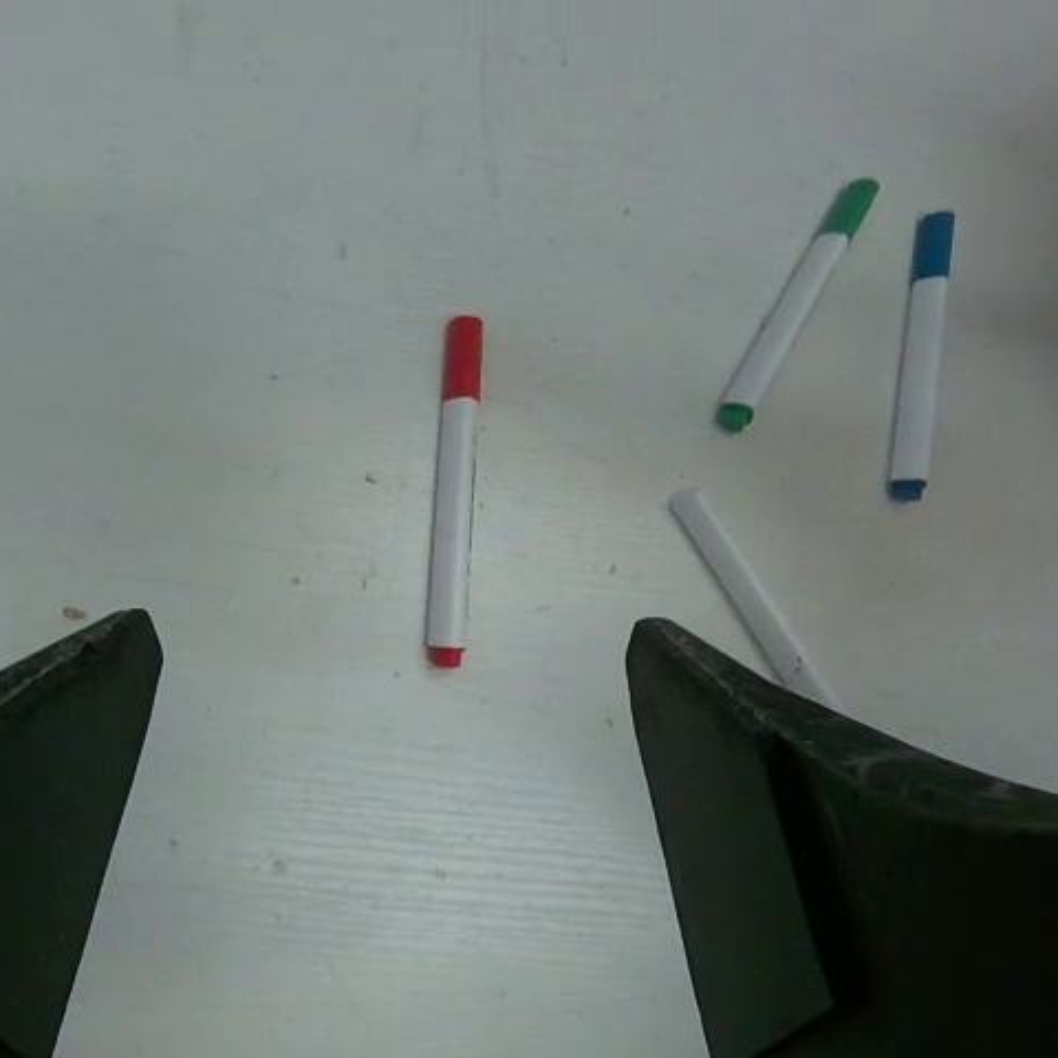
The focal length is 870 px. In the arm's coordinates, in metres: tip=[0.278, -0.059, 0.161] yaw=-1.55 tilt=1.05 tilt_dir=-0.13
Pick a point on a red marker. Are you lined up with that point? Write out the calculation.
Red marker: at (448, 594)
Where the gripper would land, going straight down: (296, 648)
Error right in the picture ≈ 0.050 m
Error up in the picture ≈ 0.019 m
Picture right, in the arm's axes = (cos(yaw), sin(yaw)) = (cos(-1.55), sin(-1.55)) = (0.021, -1.000)
Picture up, in the arm's axes = (-sin(yaw), cos(yaw)) = (1.000, 0.021)
Move = error right × picture right + error up × picture up = 0.050 × (0.021, -1.000) + 0.019 × (1.000, 0.021) = (0.020, -0.050) m
Target = tip + move = (0.278, -0.059) + (0.020, -0.050) = (0.298, -0.109) m
Length of the move = √(0.020² + (-0.050)²) = 0.054 m
Lined up (within 0.02 m)? 0.054 ≥ 0.02, so no
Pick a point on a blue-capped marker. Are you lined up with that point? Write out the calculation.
Blue-capped marker: at (937, 225)
Where the gripper would land, going straight down: (296, 648)
Error right in the picture ≈ 0.259 m
Error up in the picture ≈ 0.175 m
Picture right, in the arm's axes = (cos(yaw), sin(yaw)) = (cos(-1.55), sin(-1.55)) = (0.021, -1.000)
Picture up, in the arm's axes = (-sin(yaw), cos(yaw)) = (1.000, 0.021)
Move = error right × picture right + error up × picture up = 0.259 × (0.021, -1.000) + 0.175 × (1.000, 0.021) = (0.180, -0.255) m
Target = tip + move = (0.278, -0.059) + (0.180, -0.255) = (0.458, -0.314) m
Length of the move = √(0.180² + (-0.255)²) = 0.312 m
Lined up (within 0.02 m)? 0.312 ≥ 0.02, so no
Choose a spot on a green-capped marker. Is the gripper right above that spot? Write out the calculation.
Green-capped marker: at (752, 380)
Where the gripper would land, going straight down: (296, 648)
Error right in the picture ≈ 0.173 m
Error up in the picture ≈ 0.104 m
Picture right, in the arm's axes = (cos(yaw), sin(yaw)) = (cos(-1.55), sin(-1.55)) = (0.021, -1.000)
Picture up, in the arm's axes = (-sin(yaw), cos(yaw)) = (1.000, 0.021)
Move = error right × picture right + error up × picture up = 0.173 × (0.021, -1.000) + 0.104 × (1.000, 0.021) = (0.108, -0.171) m
Target = tip + move = (0.278, -0.059) + (0.108, -0.171) = (0.386, -0.230) m
Length of the move = √(0.108² + (-0.171)²) = 0.202 m
Lined up (within 0.02 m)? 0.202 ≥ 0.02, so no
